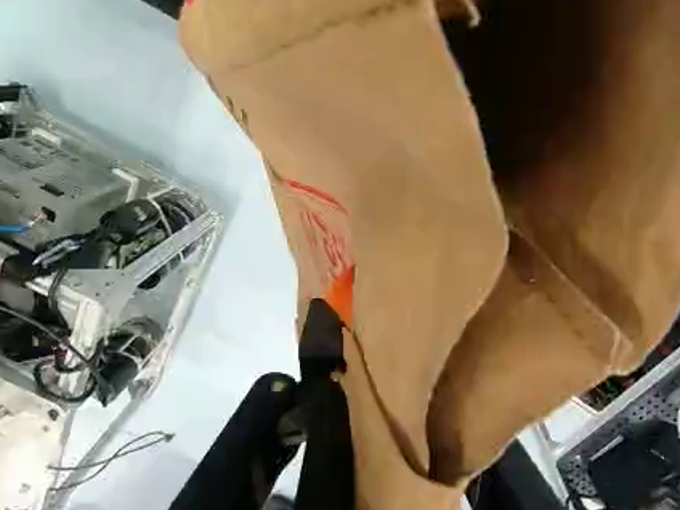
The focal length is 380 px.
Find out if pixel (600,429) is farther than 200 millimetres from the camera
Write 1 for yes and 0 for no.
1
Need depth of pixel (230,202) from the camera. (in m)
0.804 metres
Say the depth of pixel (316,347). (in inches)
5.1 inches
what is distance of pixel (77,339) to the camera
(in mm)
443 millimetres
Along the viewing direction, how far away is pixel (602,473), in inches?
19.9 inches
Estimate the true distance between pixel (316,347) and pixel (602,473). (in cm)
58.1 centimetres
